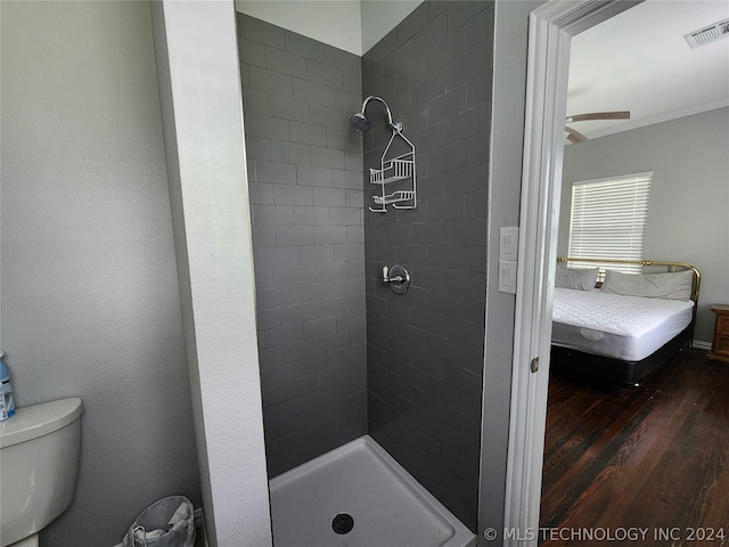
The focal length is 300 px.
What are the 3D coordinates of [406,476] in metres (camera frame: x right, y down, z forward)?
(0.24, 1.16, 1.71)

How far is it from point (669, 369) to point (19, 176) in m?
4.79

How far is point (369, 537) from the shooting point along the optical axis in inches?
55.5

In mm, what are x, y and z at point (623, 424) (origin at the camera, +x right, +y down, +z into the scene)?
(1864, 1085, 2145)

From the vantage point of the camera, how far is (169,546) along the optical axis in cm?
116

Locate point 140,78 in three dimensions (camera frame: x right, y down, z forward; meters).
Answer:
(-0.86, -0.75, 1.14)

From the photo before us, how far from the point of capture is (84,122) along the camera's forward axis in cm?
107

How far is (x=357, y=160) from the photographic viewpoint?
5.82ft

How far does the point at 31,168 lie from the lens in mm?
1012

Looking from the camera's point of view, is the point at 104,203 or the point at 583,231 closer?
the point at 104,203

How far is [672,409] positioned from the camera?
2.29 m

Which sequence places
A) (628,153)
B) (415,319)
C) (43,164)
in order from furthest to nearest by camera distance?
(628,153), (415,319), (43,164)

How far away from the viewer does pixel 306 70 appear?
1.56m

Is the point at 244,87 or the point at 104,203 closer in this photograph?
the point at 104,203

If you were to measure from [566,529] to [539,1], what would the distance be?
7.15 ft

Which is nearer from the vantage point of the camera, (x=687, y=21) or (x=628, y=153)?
(x=687, y=21)

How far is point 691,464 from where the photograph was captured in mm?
1756

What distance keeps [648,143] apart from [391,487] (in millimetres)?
4754

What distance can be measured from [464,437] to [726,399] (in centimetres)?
268

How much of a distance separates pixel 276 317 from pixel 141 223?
741 millimetres

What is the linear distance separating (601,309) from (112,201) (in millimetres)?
3852

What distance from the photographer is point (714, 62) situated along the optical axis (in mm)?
2424

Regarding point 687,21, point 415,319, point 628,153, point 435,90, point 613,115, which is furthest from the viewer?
point 628,153
